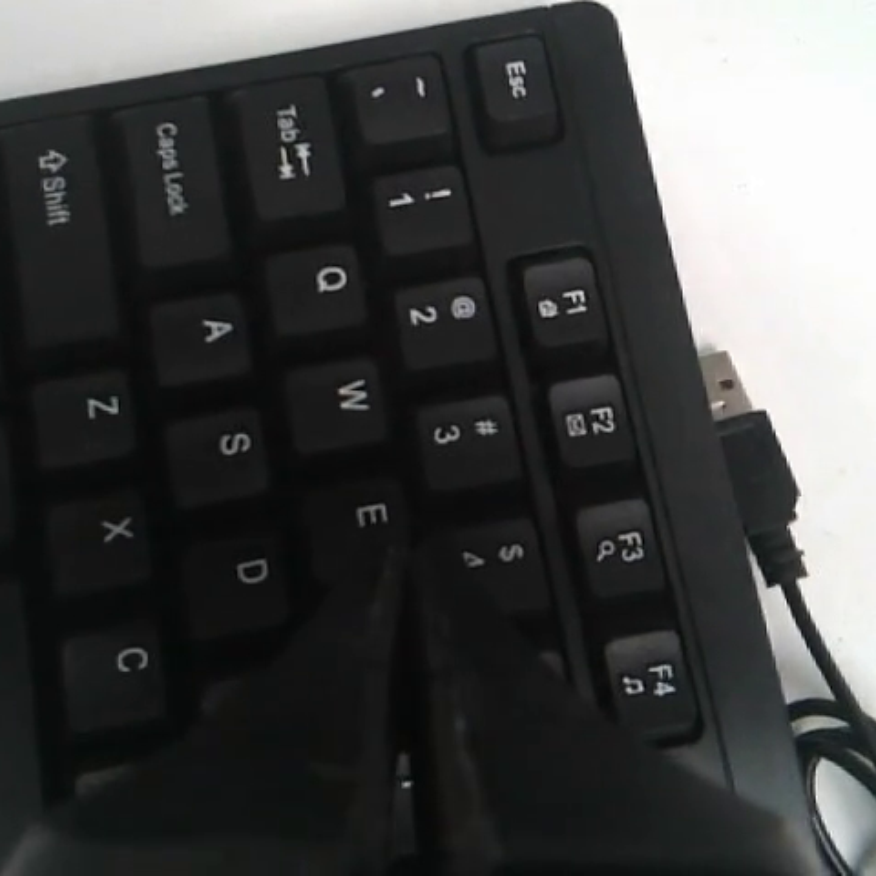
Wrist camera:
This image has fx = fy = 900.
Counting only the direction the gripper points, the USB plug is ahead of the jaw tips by 4.7 cm.
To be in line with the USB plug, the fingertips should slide 5.9 cm right.
